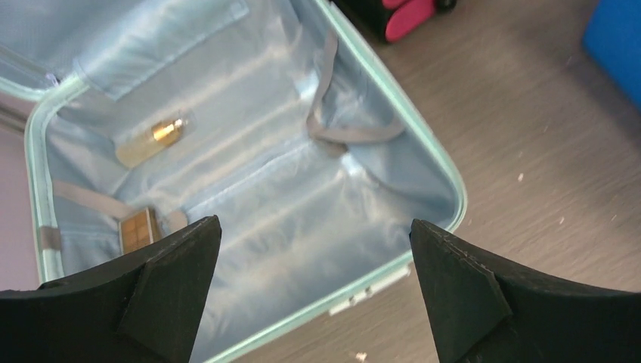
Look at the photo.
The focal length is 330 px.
Advance the TCP 30 cm along its approach direction: would it remain short of the grey strap at (345, 135)? Write 1 for yes and 0 for no.
0
If I wanted my jaws lined up with the grey strap at (345, 135), how far would I slide sideways? A rough figure will do. Reply in plain English.
Estimate: 4 cm right.
